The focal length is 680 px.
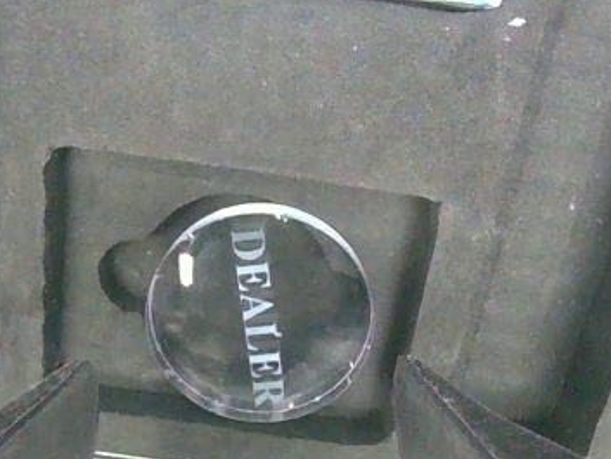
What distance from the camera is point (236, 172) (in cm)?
16.5

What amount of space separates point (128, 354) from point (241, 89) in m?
0.077

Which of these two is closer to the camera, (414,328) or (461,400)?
(461,400)

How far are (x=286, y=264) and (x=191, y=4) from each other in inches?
2.59

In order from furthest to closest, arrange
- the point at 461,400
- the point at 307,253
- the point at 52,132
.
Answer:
the point at 307,253, the point at 52,132, the point at 461,400

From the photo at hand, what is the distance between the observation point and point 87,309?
174mm

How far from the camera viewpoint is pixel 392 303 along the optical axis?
17.6cm

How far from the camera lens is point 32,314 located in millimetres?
163

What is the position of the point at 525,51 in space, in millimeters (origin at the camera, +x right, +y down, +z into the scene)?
(46, -37, 149)

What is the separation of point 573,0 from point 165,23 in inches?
3.78

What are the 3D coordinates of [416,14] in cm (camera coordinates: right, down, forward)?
(2.3, -4.4, 14.7)

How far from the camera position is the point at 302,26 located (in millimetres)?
147

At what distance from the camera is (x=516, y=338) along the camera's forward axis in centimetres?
19.2

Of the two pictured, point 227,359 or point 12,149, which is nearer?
point 12,149

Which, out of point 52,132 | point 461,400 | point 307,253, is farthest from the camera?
point 307,253

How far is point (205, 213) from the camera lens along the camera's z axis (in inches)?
6.73

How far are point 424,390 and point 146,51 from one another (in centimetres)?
9.1

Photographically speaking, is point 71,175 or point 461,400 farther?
point 71,175

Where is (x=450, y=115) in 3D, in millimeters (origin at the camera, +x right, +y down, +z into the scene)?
(32, -25, 153)

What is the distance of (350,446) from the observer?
0.576 feet

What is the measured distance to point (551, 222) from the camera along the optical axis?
0.183m

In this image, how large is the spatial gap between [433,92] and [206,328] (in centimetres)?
8.1

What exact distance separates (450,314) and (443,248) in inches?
0.67
